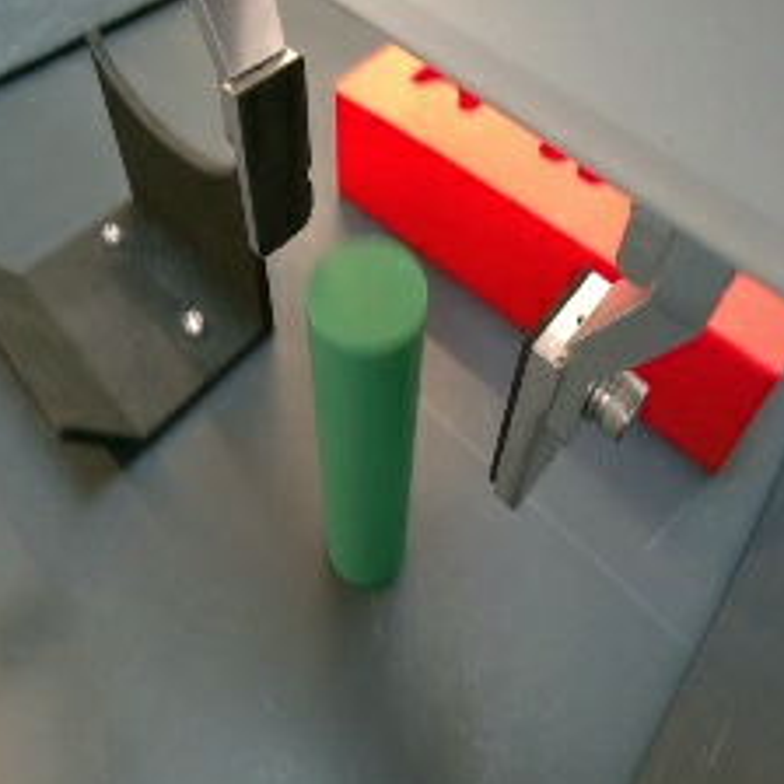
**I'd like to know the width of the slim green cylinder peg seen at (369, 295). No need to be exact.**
That'd be about 3 centimeters.

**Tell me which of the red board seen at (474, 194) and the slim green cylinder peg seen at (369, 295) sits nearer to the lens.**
That would be the slim green cylinder peg.

